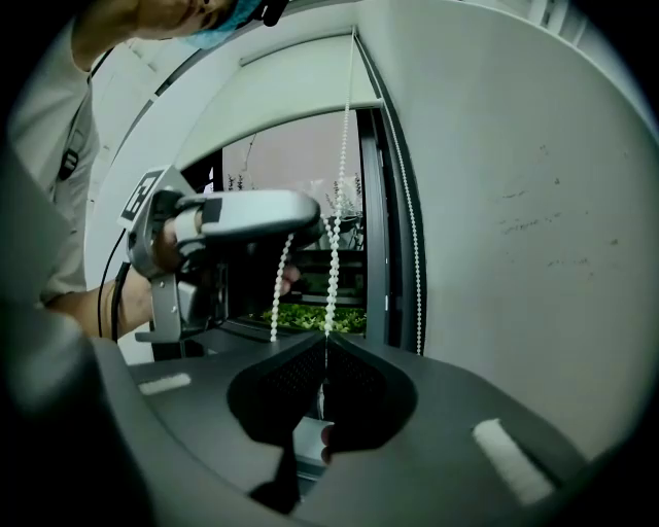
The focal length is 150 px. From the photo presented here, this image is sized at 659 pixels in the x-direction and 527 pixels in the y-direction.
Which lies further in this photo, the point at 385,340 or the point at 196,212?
the point at 385,340

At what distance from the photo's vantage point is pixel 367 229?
0.26 metres

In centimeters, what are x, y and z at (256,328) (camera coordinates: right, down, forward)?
(-14.6, 13.3, 27.5)

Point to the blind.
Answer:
(300, 93)

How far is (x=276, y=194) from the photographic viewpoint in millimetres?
97

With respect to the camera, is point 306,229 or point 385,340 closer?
point 306,229

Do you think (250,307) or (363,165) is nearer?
(250,307)

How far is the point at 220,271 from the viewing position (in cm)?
12.1

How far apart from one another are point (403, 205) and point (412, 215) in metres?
0.02

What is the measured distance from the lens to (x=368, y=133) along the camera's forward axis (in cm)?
27.9

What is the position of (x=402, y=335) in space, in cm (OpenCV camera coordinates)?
(9.7, 10.1, 19.1)

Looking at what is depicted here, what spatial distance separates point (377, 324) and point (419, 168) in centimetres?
25.0

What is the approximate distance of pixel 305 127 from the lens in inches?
12.26

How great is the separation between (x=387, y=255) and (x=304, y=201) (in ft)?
0.61

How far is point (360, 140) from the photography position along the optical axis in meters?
0.28

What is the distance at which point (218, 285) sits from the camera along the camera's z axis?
12.0 centimetres

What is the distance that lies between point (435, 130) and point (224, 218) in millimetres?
224

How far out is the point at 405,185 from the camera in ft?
0.71
